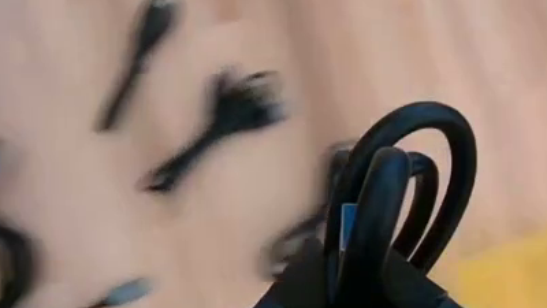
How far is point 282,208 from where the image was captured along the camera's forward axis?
13.58 inches

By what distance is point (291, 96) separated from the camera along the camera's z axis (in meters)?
0.358

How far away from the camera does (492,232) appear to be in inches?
13.99

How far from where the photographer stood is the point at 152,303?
32.8 cm

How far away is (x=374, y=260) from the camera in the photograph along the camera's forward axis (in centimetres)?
7.7

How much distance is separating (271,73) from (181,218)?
133 mm

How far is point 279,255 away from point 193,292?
0.070m

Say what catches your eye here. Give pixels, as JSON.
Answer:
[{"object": "coiled cable", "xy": [405, 199]}]

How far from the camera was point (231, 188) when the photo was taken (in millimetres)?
344

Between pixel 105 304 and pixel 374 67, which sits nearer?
pixel 105 304

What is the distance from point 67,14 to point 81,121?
0.083 meters

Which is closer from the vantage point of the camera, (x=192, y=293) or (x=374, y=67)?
(x=192, y=293)

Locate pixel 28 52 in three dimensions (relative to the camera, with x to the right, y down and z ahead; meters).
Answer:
(-0.182, -0.075, 0.347)

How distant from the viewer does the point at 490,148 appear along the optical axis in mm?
365

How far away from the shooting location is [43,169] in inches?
13.20

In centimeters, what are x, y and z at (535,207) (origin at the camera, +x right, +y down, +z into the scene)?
(22.3, 4.5, 36.1)

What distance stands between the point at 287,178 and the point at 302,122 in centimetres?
4.6
